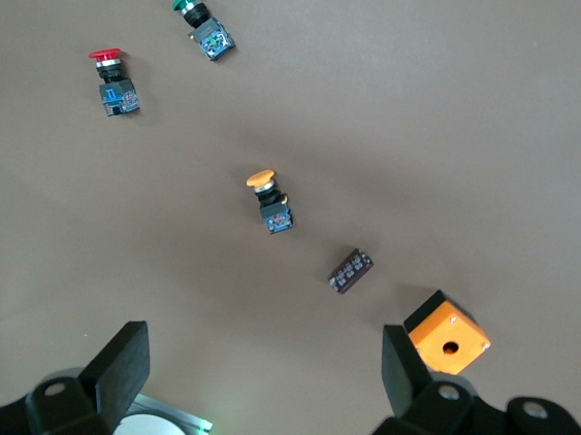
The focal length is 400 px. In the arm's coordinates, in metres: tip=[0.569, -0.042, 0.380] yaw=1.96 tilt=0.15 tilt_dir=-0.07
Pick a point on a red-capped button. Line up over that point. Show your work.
Red-capped button: pixel (108, 54)
Spot straight below the gripper: (304, 162)
Offset right in the picture ≈ -0.234 m
Offset up in the picture ≈ 0.138 m
Picture right, in the arm's axes = (cos(yaw), sin(yaw)) = (cos(1.96), sin(1.96)) = (-0.379, 0.925)
Picture up, in the arm's axes = (-sin(yaw), cos(yaw)) = (-0.925, -0.379)
Move = offset right * picture right + offset up * picture up = -0.234 * (-0.379, 0.925) + 0.138 * (-0.925, -0.379) = (-0.039, -0.269) m
Goal = tip + move = (0.569, -0.042) + (-0.039, -0.269) = (0.530, -0.311) m
Length of the move = sqrt((-0.039)^2 + (-0.269)^2) = 0.272 m
Lined up before moving (within 0.02 m)? 0.272 >= 0.02, so no
